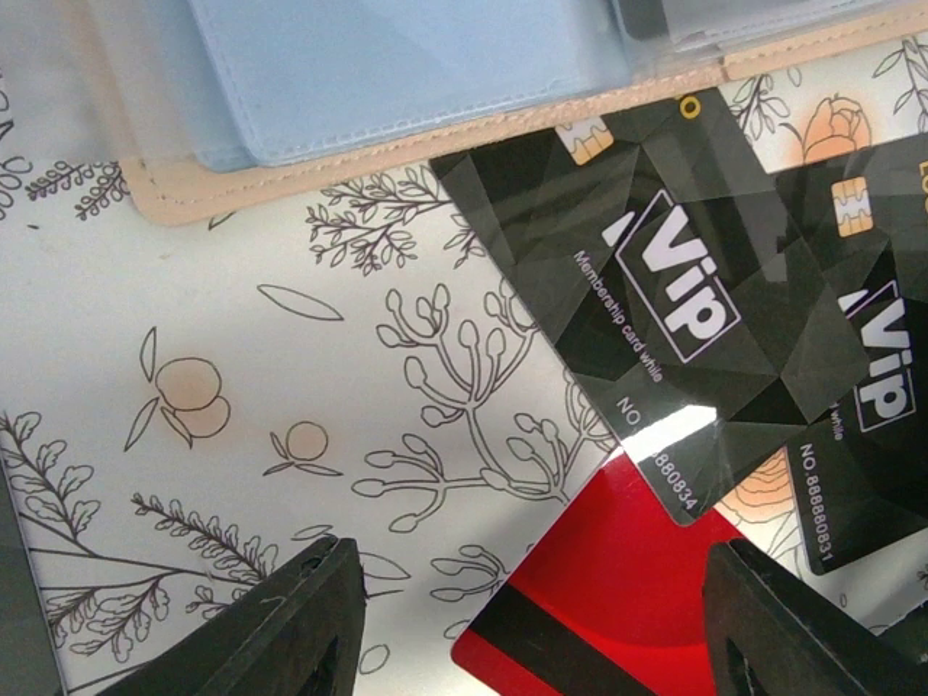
For the arm to point straight at the red credit card at column 587, row 627, its up/down shift in the gripper's own frame is 3 cm down.
The fingertips would draw even with the black card at column 895, row 457 after a forward move of 4 cm.
To reach the red credit card at column 587, row 627, the hand has to go right.
Compared with the fingertips, the black card at column 895, row 457 sits off to the side by 8 cm right.
